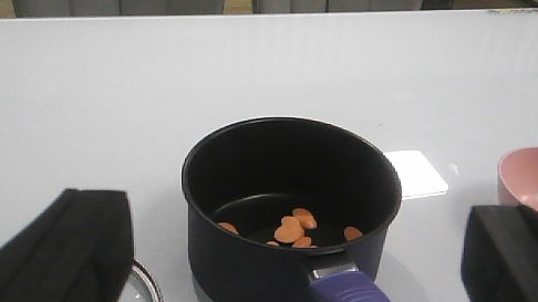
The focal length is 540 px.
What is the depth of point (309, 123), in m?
0.485
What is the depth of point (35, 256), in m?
0.086
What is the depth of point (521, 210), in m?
0.101
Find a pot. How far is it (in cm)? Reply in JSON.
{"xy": [256, 169], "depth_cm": 50.9}
